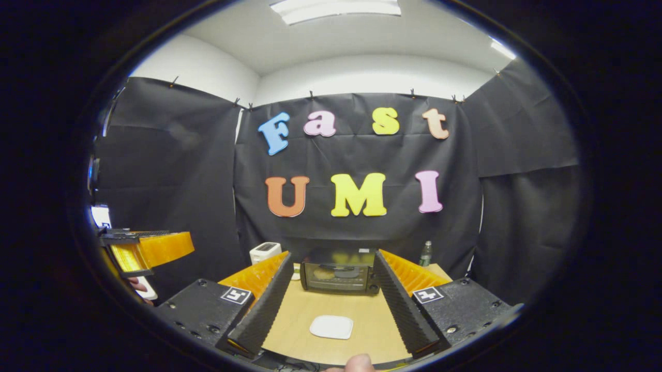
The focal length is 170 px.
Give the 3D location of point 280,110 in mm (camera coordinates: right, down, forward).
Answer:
(-399, -698, 1101)

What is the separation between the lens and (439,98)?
39.35 inches

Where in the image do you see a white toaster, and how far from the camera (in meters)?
(265, 252), 0.791 meters

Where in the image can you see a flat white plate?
[331,327]

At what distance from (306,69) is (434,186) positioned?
1818mm

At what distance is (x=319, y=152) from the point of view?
1086 mm

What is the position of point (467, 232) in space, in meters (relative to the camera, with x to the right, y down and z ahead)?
(0.938, 0.334, 0.817)

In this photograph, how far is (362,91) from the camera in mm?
1173

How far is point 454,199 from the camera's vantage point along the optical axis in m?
0.88

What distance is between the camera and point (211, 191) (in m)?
0.91

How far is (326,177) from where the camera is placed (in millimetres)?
1078

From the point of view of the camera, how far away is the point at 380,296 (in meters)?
0.58

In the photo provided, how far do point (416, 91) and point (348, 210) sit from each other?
132.9 cm

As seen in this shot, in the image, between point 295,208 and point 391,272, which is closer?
point 391,272

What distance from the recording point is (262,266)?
4.46 inches

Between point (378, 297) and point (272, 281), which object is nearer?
point (272, 281)

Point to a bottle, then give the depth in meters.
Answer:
(425, 253), 0.717 meters

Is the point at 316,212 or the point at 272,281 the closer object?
the point at 272,281

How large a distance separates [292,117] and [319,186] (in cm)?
63.5

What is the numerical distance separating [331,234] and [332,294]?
18.47 inches
